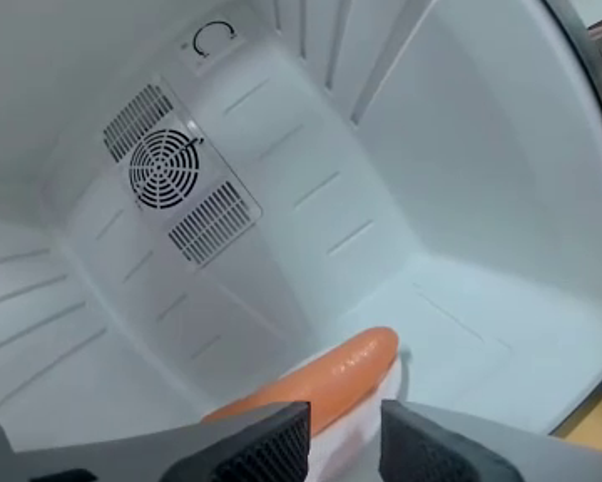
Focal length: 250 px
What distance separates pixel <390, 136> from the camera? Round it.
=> Approximately 0.18 meters
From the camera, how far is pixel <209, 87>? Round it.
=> Approximately 0.25 meters
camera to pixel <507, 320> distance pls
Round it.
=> Approximately 0.11 meters
